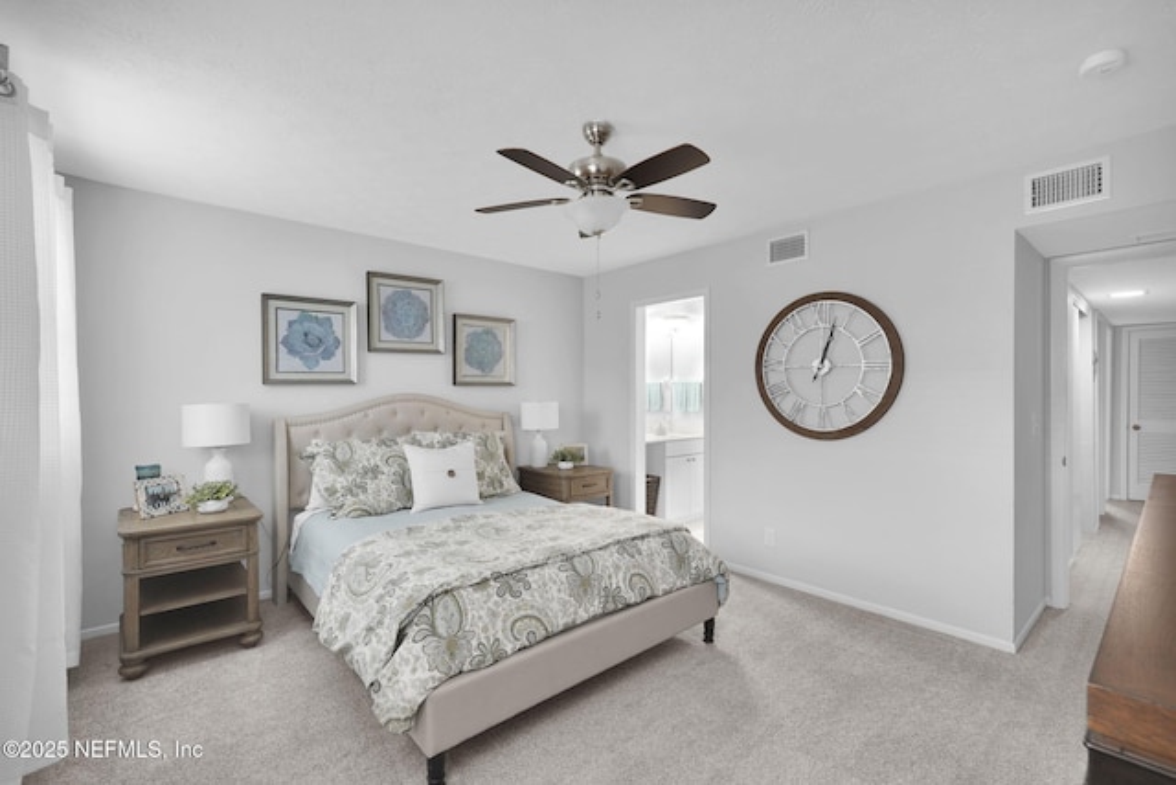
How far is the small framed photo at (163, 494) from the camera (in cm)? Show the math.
Edge pixels: (134, 496), (185, 496)
True span ~ 26.6 cm
Apparent span = 185 - 134 = 51 px
Focal length ~ 560 px
Depth = focal length * true span / apparent span = 560 * 26.6 / 51 = 292.1 cm
